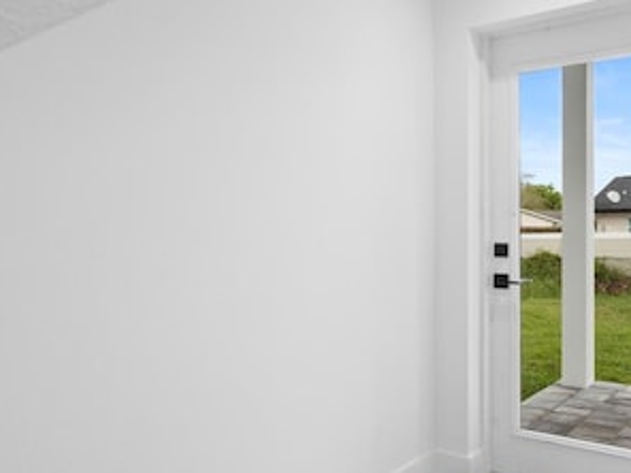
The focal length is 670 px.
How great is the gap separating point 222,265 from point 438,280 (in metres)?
1.30

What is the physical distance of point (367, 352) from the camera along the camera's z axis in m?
2.55

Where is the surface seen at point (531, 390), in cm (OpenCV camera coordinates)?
(95, 67, 290)

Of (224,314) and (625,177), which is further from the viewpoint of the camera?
(625,177)

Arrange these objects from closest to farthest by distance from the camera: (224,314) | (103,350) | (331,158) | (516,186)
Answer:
(103,350) → (224,314) → (331,158) → (516,186)

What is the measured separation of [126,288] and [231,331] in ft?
1.28

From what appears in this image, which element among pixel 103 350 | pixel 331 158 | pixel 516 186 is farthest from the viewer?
pixel 516 186

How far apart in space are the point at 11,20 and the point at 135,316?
1314 mm

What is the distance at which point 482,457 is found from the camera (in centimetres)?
293

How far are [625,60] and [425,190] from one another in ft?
3.13

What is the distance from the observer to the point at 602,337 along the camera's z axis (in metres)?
2.71

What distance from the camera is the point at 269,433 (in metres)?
2.11

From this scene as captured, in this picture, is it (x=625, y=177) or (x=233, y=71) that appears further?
(x=625, y=177)

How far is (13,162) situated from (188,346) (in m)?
0.67

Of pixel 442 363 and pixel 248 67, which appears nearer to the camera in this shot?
pixel 248 67

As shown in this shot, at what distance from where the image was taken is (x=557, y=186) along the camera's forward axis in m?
2.83

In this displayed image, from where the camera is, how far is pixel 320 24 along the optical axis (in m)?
2.34

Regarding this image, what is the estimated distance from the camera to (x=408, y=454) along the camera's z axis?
2777mm

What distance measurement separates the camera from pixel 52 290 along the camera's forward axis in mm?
1544

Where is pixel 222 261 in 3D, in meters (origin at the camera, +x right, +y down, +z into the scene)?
(-0.26, 0.07, 1.95)

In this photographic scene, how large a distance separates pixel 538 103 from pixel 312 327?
144 cm

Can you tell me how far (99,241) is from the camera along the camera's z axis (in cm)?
163

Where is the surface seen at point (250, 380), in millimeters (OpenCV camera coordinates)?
(-193, 435, 2043)
